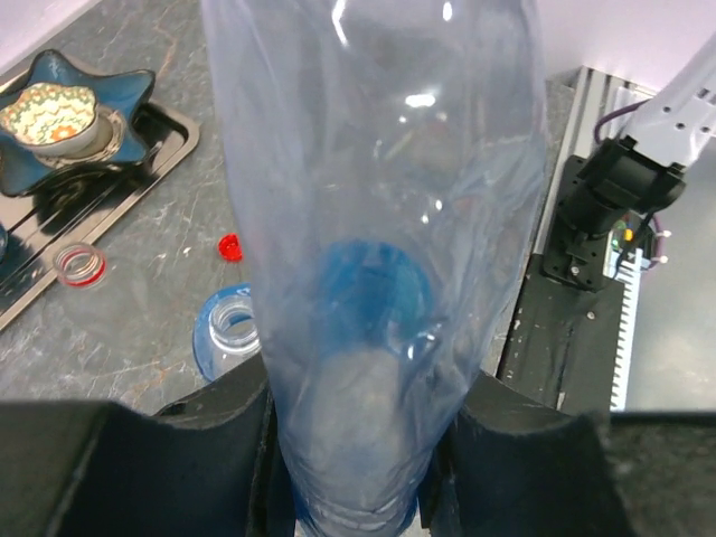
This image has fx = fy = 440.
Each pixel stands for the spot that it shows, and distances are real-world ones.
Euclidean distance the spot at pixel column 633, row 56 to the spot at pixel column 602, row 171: 0.36 metres
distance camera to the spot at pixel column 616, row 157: 0.42 metres
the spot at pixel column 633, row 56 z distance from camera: 0.66 metres
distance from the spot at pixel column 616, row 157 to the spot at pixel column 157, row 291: 0.48 metres
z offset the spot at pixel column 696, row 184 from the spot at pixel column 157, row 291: 0.15 metres
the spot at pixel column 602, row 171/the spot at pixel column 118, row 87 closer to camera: The spot at pixel column 602, row 171
